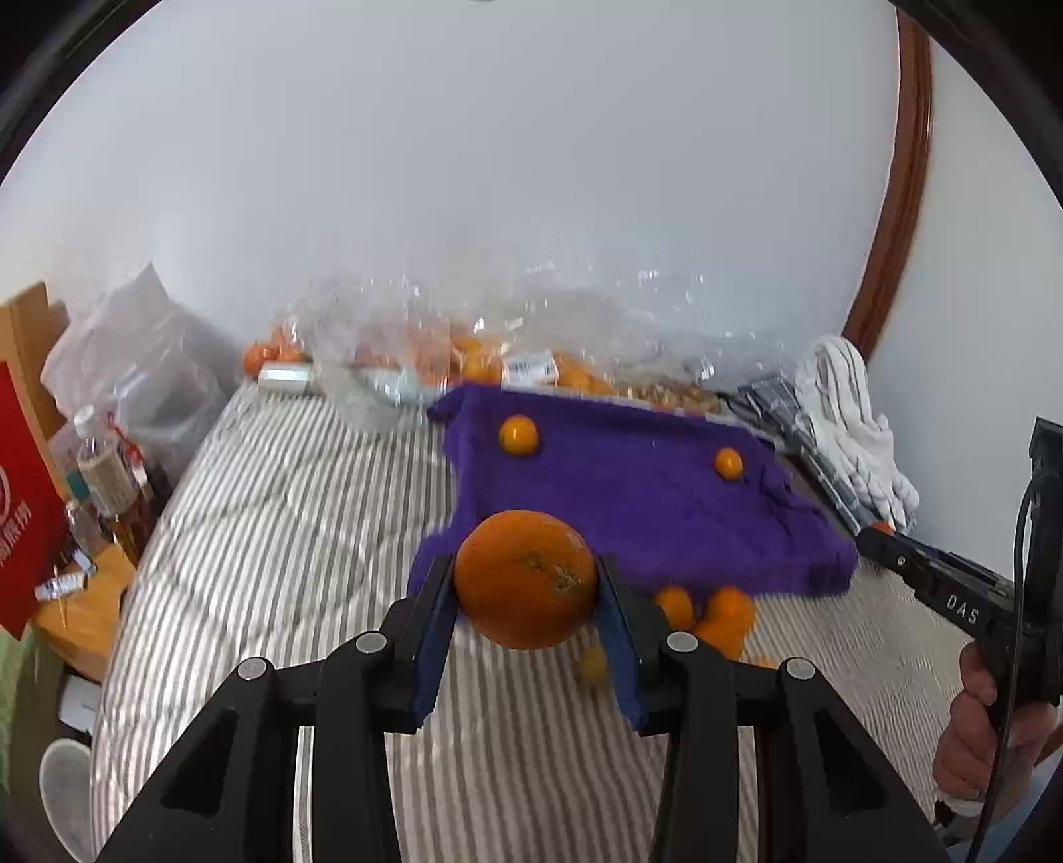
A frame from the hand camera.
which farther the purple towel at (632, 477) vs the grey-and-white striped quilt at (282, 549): The purple towel
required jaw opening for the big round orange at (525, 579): 4 cm
